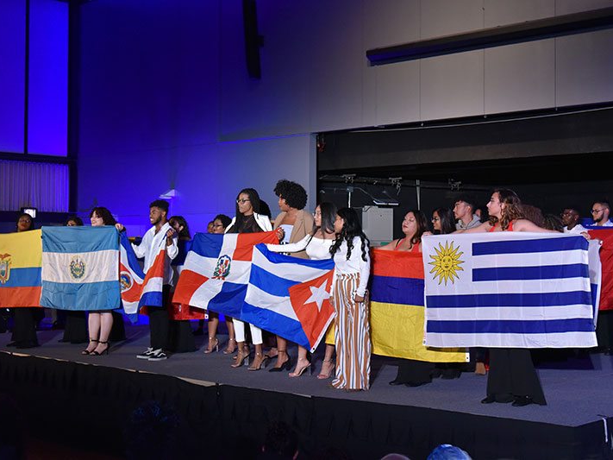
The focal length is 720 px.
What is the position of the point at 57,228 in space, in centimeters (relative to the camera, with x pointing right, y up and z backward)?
(-291, 2, -846)

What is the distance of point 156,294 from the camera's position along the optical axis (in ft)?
25.0

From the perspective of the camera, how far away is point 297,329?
6643 mm

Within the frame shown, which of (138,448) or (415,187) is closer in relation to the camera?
(138,448)

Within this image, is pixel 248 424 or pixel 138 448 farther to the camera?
pixel 248 424

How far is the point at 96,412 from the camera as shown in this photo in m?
6.26

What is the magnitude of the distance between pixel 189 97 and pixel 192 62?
25.2 inches

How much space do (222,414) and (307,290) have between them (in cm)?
153

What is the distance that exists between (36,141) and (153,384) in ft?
35.2

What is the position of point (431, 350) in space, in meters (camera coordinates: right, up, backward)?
(1.07, -1.04, -6.17)

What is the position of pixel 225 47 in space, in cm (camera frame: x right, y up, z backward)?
(-142, 321, -1267)

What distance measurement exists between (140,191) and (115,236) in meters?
6.29

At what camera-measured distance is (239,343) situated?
7212mm

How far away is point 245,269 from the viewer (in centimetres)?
741

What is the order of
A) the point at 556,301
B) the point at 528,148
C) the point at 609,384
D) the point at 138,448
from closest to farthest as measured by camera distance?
the point at 138,448, the point at 556,301, the point at 609,384, the point at 528,148

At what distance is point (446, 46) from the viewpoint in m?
10.1

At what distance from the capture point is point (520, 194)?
600 inches

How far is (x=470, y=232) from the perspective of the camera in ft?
19.0

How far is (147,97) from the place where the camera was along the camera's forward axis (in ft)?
46.0

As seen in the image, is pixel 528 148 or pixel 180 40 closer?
pixel 528 148

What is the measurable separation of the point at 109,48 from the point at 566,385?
11.8m

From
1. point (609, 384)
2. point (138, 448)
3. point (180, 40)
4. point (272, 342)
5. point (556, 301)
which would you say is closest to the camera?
point (138, 448)

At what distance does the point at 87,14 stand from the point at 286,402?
1254cm
